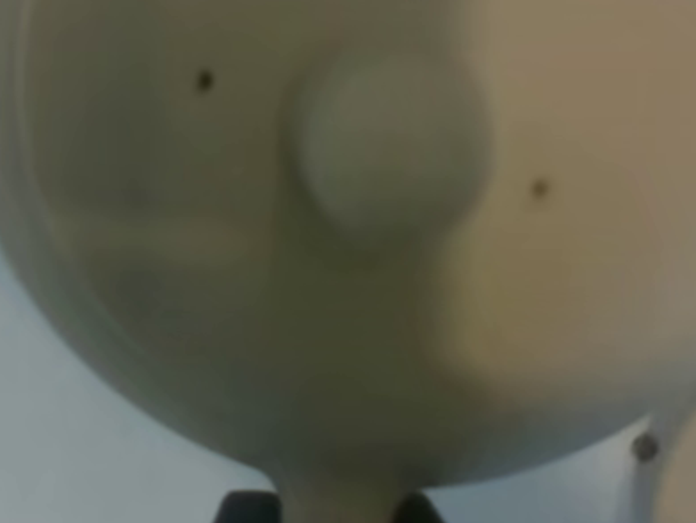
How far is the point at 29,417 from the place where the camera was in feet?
1.084

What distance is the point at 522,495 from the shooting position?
11.27 inches

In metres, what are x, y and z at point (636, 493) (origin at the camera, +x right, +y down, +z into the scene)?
(0.071, 0.058, 0.277)

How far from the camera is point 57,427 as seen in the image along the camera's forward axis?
0.328 metres

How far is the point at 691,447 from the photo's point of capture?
0.858ft

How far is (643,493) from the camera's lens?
10.87 inches

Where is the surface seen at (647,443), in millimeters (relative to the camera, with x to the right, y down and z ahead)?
(73, 44, 272)

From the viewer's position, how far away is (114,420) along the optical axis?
0.321m

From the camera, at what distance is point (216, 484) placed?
1.034 feet

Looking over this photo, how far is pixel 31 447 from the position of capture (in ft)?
1.093

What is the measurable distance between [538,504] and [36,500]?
0.156 meters

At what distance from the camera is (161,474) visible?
32.0 centimetres

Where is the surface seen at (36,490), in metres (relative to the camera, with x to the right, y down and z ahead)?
(-0.098, 0.072, 0.337)
